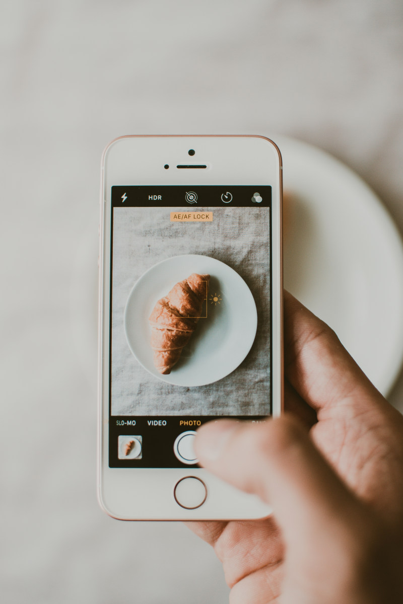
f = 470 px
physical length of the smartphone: 12.4 centimeters
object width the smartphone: 5.8 centimeters
